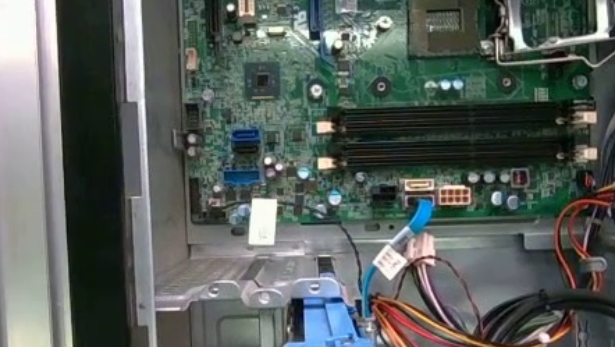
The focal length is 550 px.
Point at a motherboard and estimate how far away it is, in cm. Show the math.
Position in the image: (361, 84)
Endpoints: (182, 45), (584, 37)
Size in pixels = √((584 − 182)² + (45 − 37)²) = 402 px
Actual size ≈ 23.5 cm
Distance from the camera = focal length × actual size / size in pixels = 550 × 23.5 / 402 = 32.2 cm
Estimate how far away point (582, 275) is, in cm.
32.8
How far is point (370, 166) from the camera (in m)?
0.334
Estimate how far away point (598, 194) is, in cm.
31.0
